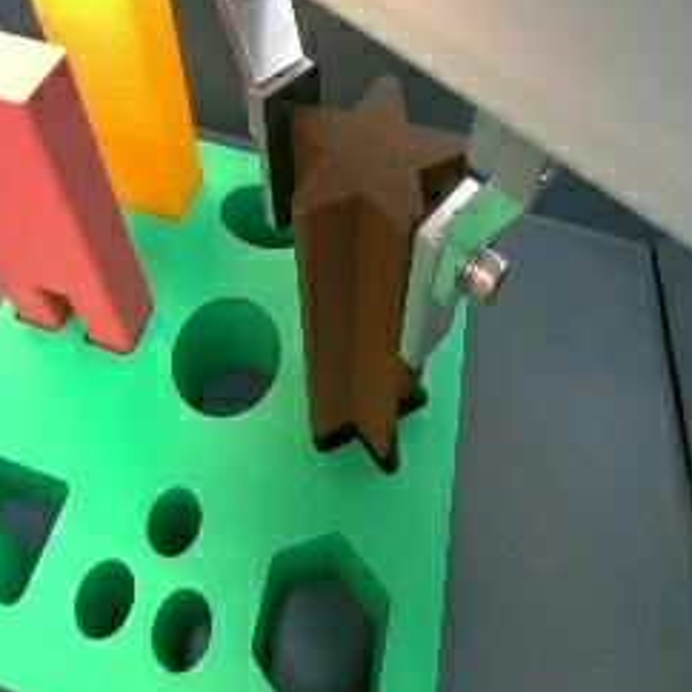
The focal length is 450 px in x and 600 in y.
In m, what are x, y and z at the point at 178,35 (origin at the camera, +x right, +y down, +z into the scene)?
(-0.123, -0.172, 0.324)

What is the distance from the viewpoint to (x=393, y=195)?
12.6cm

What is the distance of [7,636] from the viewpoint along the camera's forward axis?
0.156 metres

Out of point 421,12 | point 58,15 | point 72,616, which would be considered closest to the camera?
point 421,12

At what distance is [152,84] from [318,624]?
204 millimetres

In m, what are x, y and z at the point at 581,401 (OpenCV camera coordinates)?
(0.143, 0.025, 0.274)

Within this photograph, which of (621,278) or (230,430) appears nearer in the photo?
(230,430)

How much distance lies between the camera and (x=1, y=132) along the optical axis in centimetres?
13.8

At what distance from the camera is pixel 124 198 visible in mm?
248

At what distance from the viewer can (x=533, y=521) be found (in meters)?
0.240

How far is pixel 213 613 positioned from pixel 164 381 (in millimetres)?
83

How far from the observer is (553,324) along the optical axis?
29.8cm

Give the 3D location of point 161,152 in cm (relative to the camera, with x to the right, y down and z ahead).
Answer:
(-9.3, -7.3, 22.2)

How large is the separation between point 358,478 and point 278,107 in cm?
11.5

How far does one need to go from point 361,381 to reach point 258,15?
0.098 metres

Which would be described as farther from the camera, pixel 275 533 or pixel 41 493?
pixel 41 493

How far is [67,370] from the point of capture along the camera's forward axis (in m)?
0.204

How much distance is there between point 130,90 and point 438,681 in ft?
0.820

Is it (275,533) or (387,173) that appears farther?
(275,533)

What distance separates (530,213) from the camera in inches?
13.44

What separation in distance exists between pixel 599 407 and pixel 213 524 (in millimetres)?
229

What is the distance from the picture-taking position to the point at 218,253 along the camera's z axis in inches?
9.48

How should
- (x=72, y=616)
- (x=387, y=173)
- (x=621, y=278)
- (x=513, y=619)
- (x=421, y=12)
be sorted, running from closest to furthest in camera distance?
(x=421, y=12) → (x=387, y=173) → (x=72, y=616) → (x=513, y=619) → (x=621, y=278)
